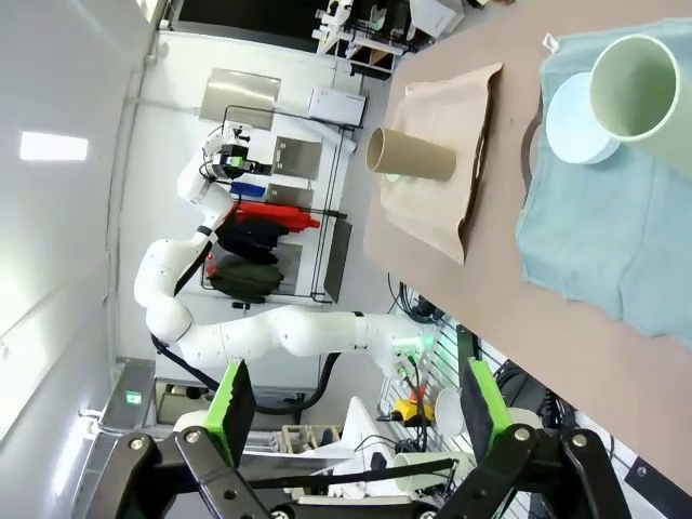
**What depth does the camera see the spot at pixel column 654, row 94 at?**
24.5 cm

**Could you figure out which of the pale green tumbler near column 648, row 87 and the spot at pixel column 506, row 17 is farther away?**
the spot at pixel column 506, row 17

**Checking: how far is the spot at pixel column 441, row 330 from my camera right now?**
98.1 cm

**Quick one: depth of the spot at pixel column 53, row 231?**
237.3 cm

**Kindly provide the distance between the pale green tumbler near column 648, row 87 and the spot at pixel column 38, row 369.**
342.9 cm

**Estimate the distance from the camera to the spot at pixel column 503, row 43.**
57.9 cm

